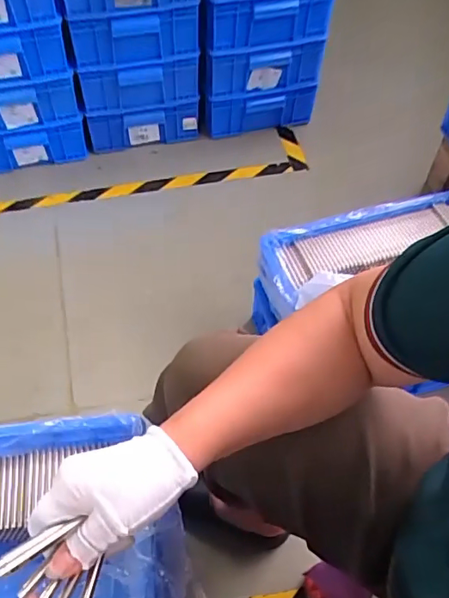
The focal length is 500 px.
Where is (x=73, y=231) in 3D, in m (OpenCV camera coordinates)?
(-0.368, -0.140, 1.254)

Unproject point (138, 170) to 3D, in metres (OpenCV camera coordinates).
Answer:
(-0.235, -0.305, 1.432)

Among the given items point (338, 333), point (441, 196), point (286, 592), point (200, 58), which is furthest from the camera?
point (200, 58)

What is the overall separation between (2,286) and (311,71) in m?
0.951

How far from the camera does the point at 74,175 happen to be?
1414 mm

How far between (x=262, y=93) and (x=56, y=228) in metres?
0.626

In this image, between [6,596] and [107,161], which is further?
[107,161]

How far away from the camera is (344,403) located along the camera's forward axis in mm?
418

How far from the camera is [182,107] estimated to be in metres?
1.432

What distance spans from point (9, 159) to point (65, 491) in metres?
1.204

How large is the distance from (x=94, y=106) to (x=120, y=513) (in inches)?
47.90

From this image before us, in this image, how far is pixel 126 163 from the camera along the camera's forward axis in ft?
4.723

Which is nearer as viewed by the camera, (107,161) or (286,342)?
(286,342)

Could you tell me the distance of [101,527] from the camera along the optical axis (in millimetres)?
291

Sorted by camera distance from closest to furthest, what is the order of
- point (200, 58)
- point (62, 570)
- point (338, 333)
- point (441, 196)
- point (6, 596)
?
1. point (62, 570)
2. point (338, 333)
3. point (6, 596)
4. point (441, 196)
5. point (200, 58)

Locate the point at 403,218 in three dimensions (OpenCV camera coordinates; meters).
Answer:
(0.324, -0.126, 1.016)

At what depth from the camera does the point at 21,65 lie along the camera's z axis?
1198 mm

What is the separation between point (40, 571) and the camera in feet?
0.927

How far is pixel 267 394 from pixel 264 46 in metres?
1.180

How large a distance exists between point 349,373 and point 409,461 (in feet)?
0.372

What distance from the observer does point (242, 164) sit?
1.437 meters

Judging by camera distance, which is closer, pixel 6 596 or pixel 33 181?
pixel 6 596

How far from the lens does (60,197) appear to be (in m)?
1.296
